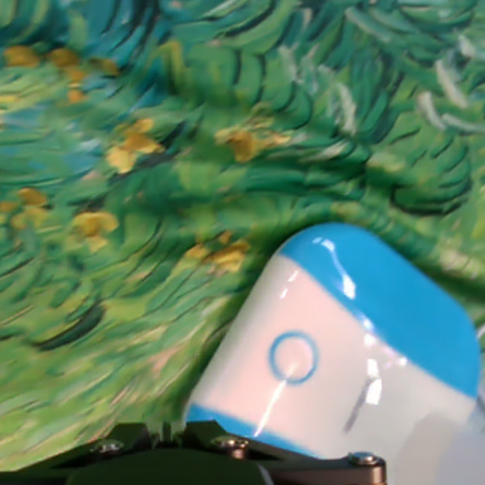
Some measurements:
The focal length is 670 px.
> The button: how wide?
I'd estimate 0.025 m.
